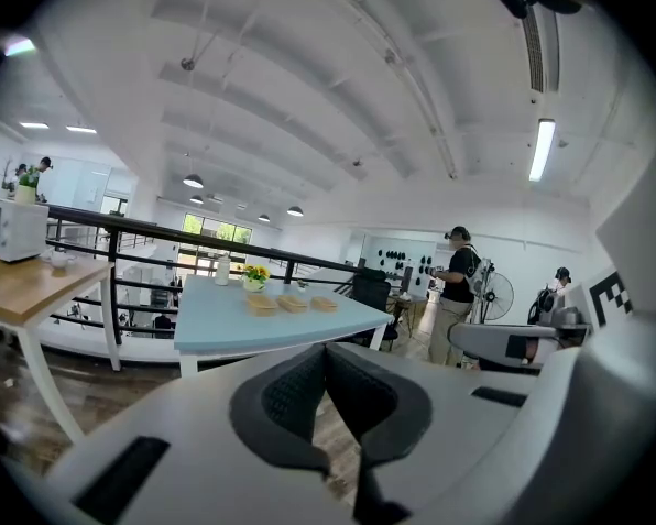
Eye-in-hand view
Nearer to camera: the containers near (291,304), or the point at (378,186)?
The containers near (291,304) is closest.
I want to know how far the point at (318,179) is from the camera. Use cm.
I'd estimate 491.0 cm.
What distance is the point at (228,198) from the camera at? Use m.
The depth is 5.552 m.
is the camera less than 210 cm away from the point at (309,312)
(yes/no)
yes
